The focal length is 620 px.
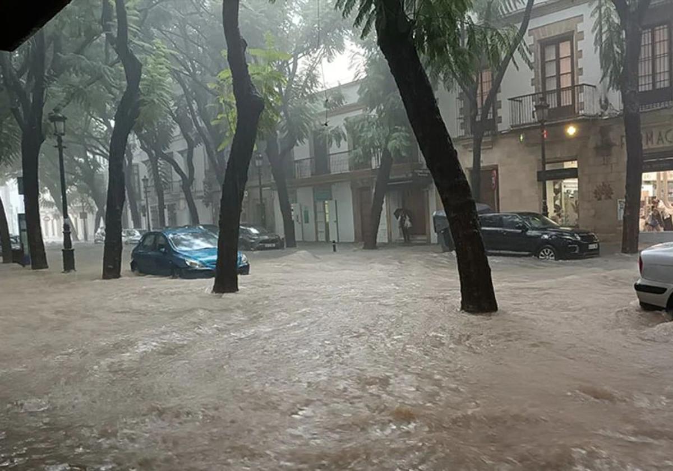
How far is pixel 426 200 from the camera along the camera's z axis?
26844 mm

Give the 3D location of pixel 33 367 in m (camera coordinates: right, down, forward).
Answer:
(-3.29, 1.44, 6.78)

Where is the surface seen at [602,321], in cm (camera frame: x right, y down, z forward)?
(332, 107, 778)

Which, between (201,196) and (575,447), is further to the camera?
(201,196)

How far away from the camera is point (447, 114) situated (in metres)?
25.3

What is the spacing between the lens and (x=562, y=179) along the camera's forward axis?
21828 mm

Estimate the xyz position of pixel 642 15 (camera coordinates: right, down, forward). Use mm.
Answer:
(7735, -5551, 15758)

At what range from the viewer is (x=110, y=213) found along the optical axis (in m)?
15.1

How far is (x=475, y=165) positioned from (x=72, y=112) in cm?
1976

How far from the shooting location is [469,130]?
2452 centimetres

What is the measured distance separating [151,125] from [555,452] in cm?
1773

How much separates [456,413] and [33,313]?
8.20m

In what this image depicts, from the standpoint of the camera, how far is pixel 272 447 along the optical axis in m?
4.20

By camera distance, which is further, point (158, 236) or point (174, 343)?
point (158, 236)

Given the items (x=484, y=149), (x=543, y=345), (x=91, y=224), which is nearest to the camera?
(x=543, y=345)

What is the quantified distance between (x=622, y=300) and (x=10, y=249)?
71.1ft

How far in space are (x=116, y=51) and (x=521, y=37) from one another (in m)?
10.6

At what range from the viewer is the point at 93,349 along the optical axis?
24.6 feet

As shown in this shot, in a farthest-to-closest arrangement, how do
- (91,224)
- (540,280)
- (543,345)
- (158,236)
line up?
1. (91,224)
2. (158,236)
3. (540,280)
4. (543,345)

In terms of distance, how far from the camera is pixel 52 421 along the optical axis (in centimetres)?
496

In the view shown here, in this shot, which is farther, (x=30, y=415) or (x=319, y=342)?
(x=319, y=342)

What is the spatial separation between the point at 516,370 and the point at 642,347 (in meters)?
1.66

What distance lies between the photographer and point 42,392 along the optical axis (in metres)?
5.83
